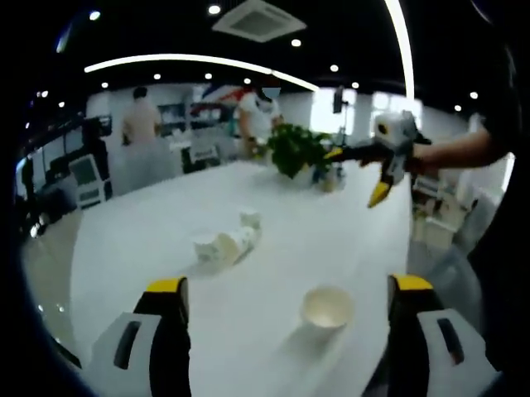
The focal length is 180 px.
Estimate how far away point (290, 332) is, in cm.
24.6
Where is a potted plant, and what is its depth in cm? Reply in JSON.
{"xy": [298, 149], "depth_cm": 72.5}
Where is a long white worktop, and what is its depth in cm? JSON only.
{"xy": [149, 223], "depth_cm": 49.0}
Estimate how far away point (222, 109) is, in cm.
474.4
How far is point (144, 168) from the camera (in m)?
0.796
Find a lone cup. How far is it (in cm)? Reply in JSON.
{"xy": [326, 308], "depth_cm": 20.7}
